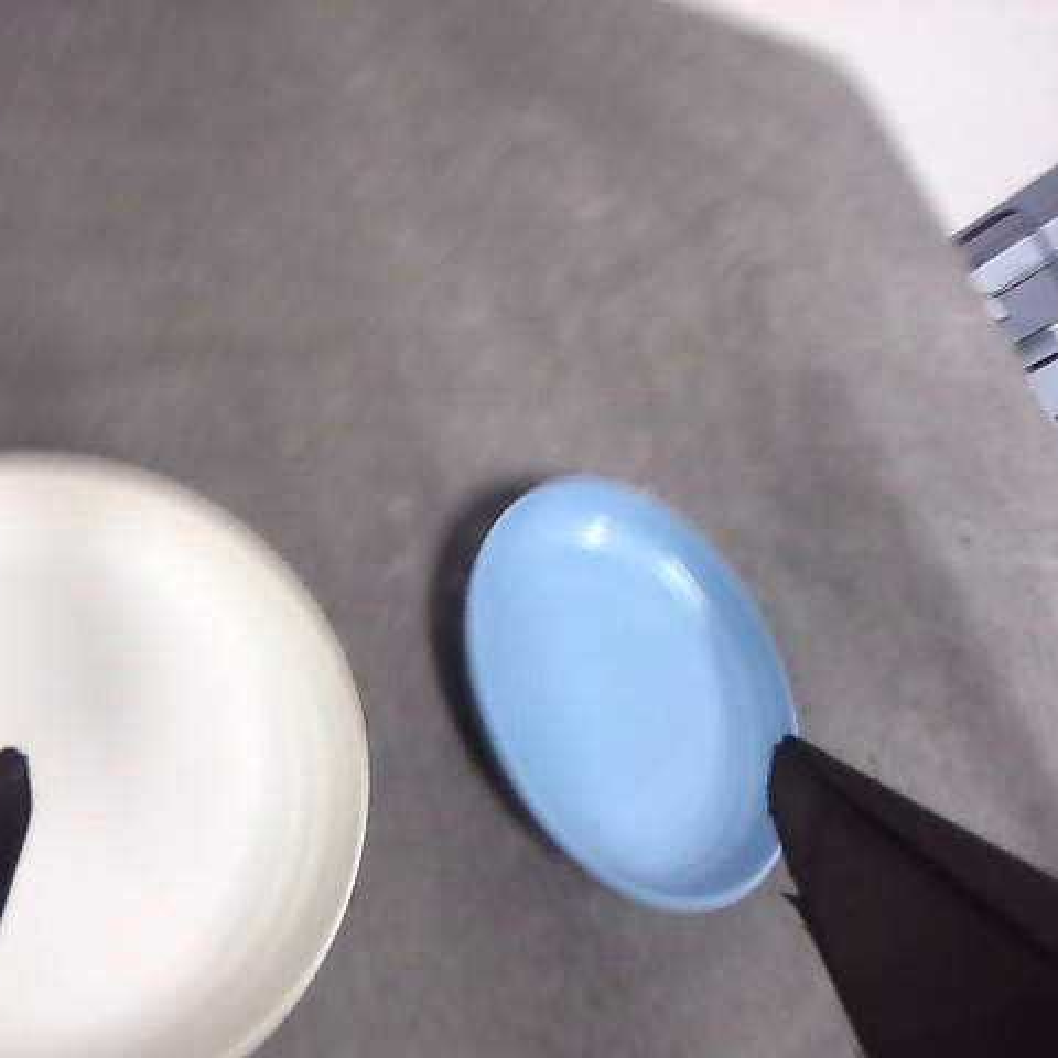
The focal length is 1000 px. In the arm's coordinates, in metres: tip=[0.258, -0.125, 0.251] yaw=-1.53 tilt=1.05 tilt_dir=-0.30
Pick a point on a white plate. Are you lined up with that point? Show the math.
White plate: at (62, 607)
Where the gripper would land if it went straight down: (6, 1023)
Gap right in the picture ~ -0.011 m, after correcting for the viewing angle (in raw pixels, the point is right of the landing spot)
Gap up in the picture ~ 0.129 m
Picture right, in the arm's axes = (cos(yaw), sin(yaw)) = (cos(-1.53), sin(-1.53)) = (0.041, -0.999)
Picture up, in the arm's axes = (-sin(yaw), cos(yaw)) = (0.999, 0.041)
Move = gap right * picture right + gap up * picture up = -0.011 * (0.041, -0.999) + 0.129 * (0.999, 0.041) = (0.128, 0.016) m
Target = tip + move = (0.258, -0.125) + (0.128, 0.016) = (0.386, -0.109) m
Length of the move = sqrt(0.128**2 + 0.016**2) = 0.129 m
Lined up (within 0.02 m)? 0.129 >= 0.02, so no
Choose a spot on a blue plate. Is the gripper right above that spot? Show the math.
Blue plate: at (631, 684)
Where the gripper would land if it went straight down: (6, 1023)
Gap right in the picture ~ 0.251 m
Gap up in the picture ~ 0.161 m
Picture right, in the arm's axes = (cos(yaw), sin(yaw)) = (cos(-1.53), sin(-1.53)) = (0.041, -0.999)
Picture up, in the arm's axes = (-sin(yaw), cos(yaw)) = (0.999, 0.041)
Move = gap right * picture right + gap up * picture up = 0.251 * (0.041, -0.999) + 0.161 * (0.999, 0.041) = (0.171, -0.244) m
Target = tip + move = (0.258, -0.125) + (0.171, -0.244) = (0.429, -0.369) m
Length of the move = sqrt(0.171**2 + (-0.244)**2) = 0.298 m
Lined up (within 0.02 m)? 0.298 >= 0.02, so no
